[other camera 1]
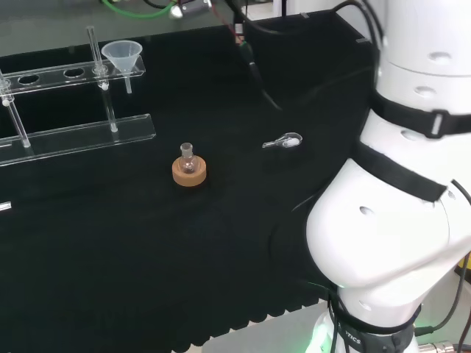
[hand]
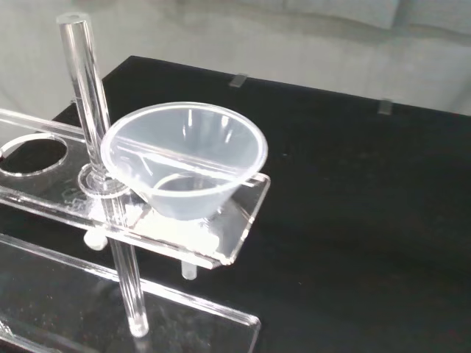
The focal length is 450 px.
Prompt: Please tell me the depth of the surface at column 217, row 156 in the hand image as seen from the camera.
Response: About 284 millimetres.

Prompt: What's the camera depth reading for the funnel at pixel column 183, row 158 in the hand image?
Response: I'd say 291 millimetres.

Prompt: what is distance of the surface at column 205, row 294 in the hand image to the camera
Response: Approximately 437 millimetres.

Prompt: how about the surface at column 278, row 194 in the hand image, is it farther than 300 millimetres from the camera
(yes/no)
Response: yes

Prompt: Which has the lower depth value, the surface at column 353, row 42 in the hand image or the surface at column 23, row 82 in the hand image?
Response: The surface at column 353, row 42 in the hand image is closer.

